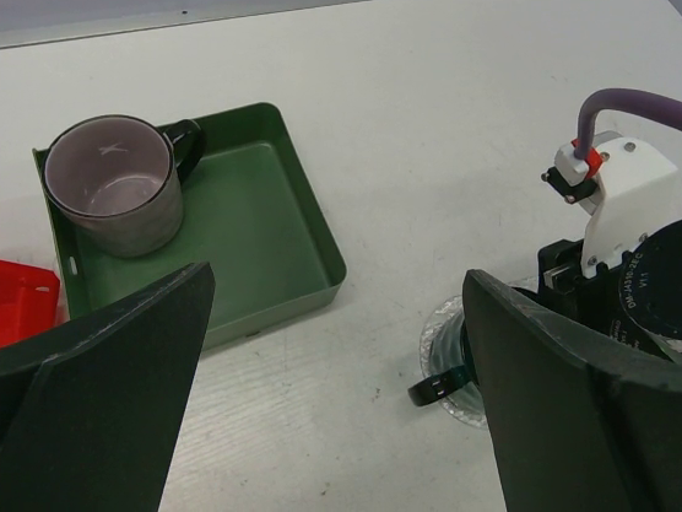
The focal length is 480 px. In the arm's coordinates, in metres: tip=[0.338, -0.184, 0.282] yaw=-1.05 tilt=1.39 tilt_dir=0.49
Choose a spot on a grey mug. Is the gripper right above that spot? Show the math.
Grey mug: at (113, 174)
Going straight down, the gripper lands at: (287, 404)
Offset right in the picture: about -0.162 m
Offset up in the picture: about 0.171 m
Picture right, in the arm's axes = (cos(yaw), sin(yaw)) = (cos(-1.05), sin(-1.05)) = (0.498, -0.867)
Picture up, in the arm's axes = (-sin(yaw), cos(yaw)) = (0.867, 0.498)
Move = offset right * picture right + offset up * picture up = -0.162 * (0.498, -0.867) + 0.171 * (0.867, 0.498) = (0.068, 0.226) m
Goal = tip + move = (0.338, -0.184) + (0.068, 0.226) = (0.406, 0.042) m
Distance to move = sqrt(0.068^2 + 0.226^2) = 0.236 m
Lined up (within 0.02 m)? 0.236 >= 0.02, so no
